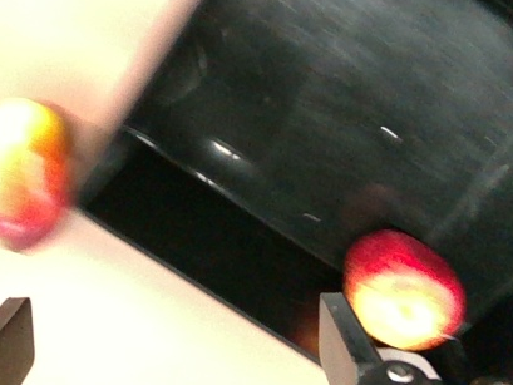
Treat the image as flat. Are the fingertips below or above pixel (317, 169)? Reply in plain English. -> In the image, the fingertips are below pixel (317, 169).
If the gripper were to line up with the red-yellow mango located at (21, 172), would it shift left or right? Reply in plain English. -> To center on the red-yellow mango located at (21, 172), the arm must translate left.
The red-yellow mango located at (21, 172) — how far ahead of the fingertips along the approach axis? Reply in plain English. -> Ignoring sideways offset, the red-yellow mango located at (21, 172) is ahead of the fingertips along the gripper's axis by 184 millimetres.
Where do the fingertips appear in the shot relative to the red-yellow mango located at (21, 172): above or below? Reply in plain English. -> In the shot, the fingertips are below the red-yellow mango located at (21, 172).
